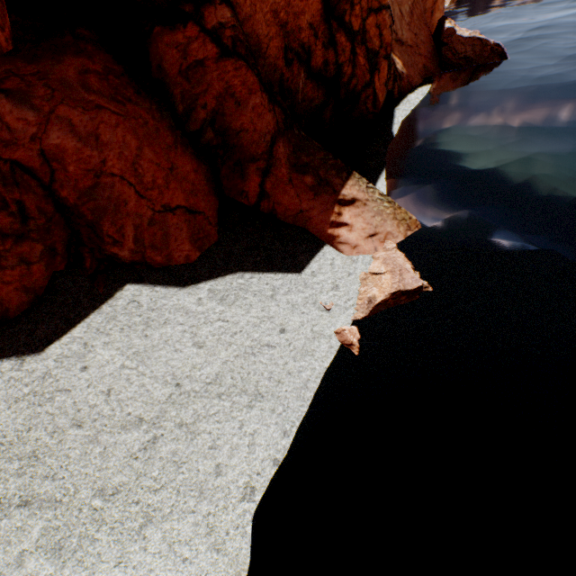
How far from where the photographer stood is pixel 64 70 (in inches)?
350

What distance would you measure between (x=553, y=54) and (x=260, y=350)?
31160mm

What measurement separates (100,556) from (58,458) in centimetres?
212

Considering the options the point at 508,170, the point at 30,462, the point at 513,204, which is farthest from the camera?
the point at 508,170

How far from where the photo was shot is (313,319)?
870 centimetres

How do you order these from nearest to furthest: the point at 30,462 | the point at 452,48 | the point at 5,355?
the point at 30,462, the point at 5,355, the point at 452,48

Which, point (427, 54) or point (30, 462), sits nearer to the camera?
point (30, 462)

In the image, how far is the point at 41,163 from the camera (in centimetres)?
801

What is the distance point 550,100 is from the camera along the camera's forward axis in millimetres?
16547

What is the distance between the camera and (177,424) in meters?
6.70

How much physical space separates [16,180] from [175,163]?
13.7 ft

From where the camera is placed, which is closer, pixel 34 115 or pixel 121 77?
pixel 34 115

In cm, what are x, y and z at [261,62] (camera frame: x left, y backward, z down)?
(113, -1221, -956)

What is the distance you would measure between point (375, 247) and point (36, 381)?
1058 cm

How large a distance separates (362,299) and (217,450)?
5803 mm

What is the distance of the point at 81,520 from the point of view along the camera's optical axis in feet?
18.5

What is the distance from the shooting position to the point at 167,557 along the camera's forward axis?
542 centimetres

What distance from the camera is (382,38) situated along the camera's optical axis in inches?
606

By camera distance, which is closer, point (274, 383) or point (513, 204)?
point (274, 383)

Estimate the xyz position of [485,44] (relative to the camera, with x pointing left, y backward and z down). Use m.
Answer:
(-14.98, -21.84, -18.46)

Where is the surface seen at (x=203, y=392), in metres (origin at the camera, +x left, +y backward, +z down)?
(2.09, -7.15, 2.60)

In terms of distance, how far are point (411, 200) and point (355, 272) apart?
16.5ft

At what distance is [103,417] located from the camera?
21.7ft
